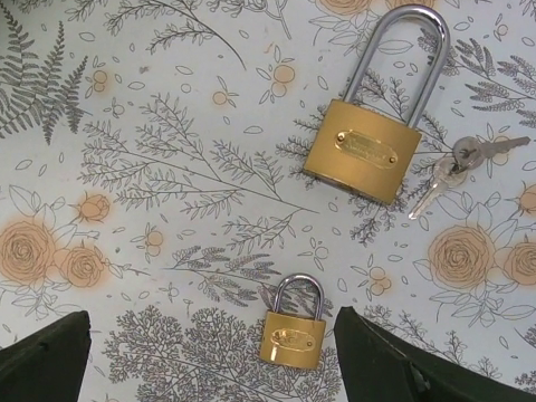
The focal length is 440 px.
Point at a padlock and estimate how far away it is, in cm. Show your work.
Position in the image: (362, 153)
Endpoints: (350, 83), (422, 113)
Apparent size = sqrt((422 - 350)^2 + (113 - 83)^2) = 78 px
Actual size: about 4.6 cm
Depth = focal length * actual size / apparent size = 440 * 4.6 / 78 = 25.9 cm
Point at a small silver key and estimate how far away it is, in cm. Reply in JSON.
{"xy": [448, 175], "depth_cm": 26.5}
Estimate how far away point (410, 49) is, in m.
0.263
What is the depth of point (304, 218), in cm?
27.5
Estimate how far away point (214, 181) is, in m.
0.278
